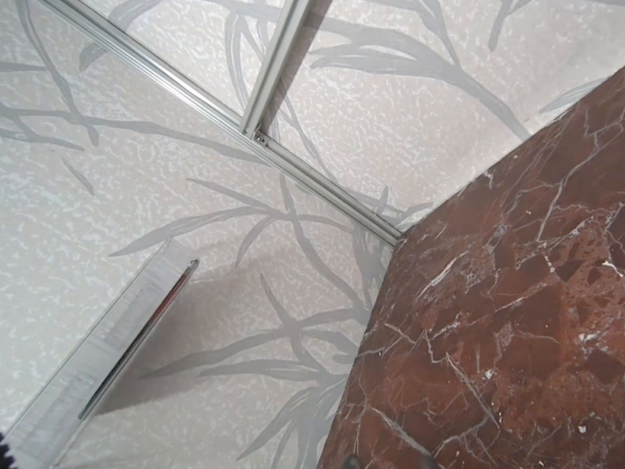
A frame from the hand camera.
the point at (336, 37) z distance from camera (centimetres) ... 65.4
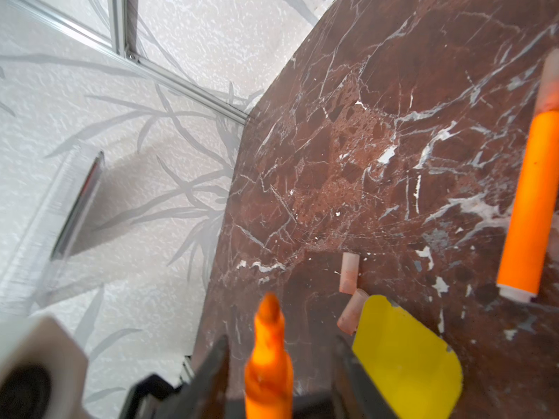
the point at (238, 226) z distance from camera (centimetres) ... 56.5
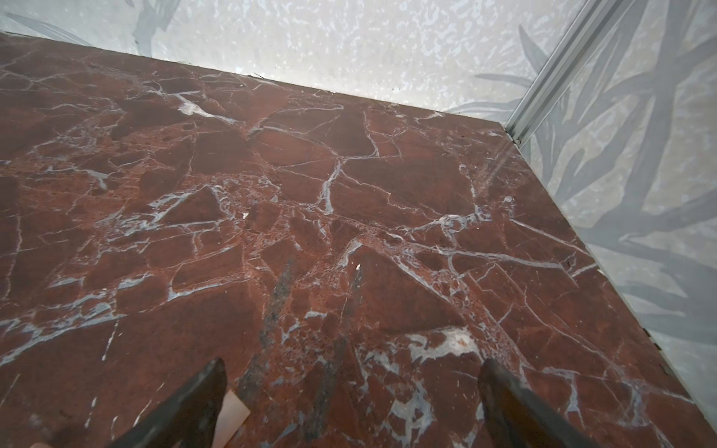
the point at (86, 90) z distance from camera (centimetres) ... 27.4
